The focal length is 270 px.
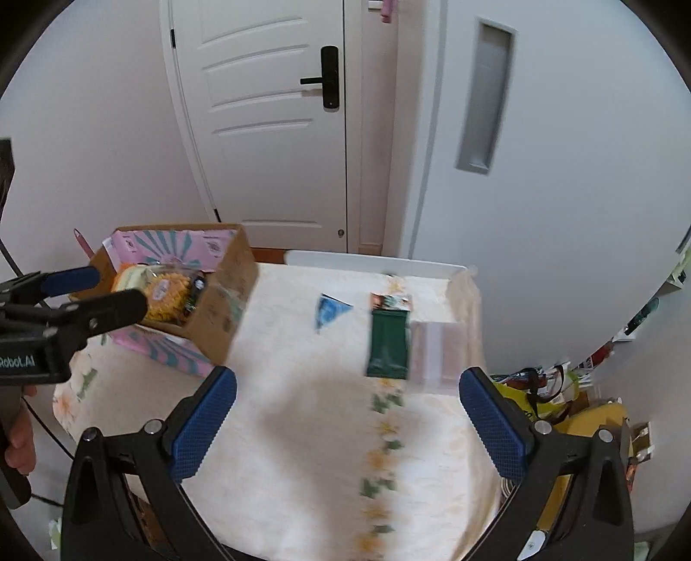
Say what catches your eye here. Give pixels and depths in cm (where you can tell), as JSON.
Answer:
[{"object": "blue triangular packet", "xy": [331, 311], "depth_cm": 35.7}, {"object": "green packet", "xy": [388, 341], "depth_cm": 32.3}, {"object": "clear packet", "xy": [436, 350]}]

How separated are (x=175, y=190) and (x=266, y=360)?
1.186 m

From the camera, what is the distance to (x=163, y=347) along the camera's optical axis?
0.270 metres

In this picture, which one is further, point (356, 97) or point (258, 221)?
point (258, 221)

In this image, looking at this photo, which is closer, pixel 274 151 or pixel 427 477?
pixel 427 477

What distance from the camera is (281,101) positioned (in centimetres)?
84.6

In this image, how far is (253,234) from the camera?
4.806ft

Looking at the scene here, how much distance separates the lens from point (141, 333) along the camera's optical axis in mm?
251

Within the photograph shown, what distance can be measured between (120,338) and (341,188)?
1.083 metres

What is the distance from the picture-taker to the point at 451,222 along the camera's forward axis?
0.342 meters

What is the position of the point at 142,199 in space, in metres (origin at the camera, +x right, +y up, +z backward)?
(-0.872, 0.409, -0.838)

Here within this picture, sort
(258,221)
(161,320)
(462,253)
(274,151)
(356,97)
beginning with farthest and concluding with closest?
1. (258,221)
2. (274,151)
3. (356,97)
4. (462,253)
5. (161,320)

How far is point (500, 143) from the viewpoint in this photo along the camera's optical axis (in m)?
0.236

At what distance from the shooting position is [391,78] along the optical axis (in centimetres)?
72.9

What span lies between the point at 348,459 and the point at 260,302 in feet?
0.797

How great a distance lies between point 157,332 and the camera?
231 millimetres

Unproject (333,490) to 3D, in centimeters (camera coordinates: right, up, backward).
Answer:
(-1.3, -20.1, -21.8)

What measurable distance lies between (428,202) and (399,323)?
0.540 ft
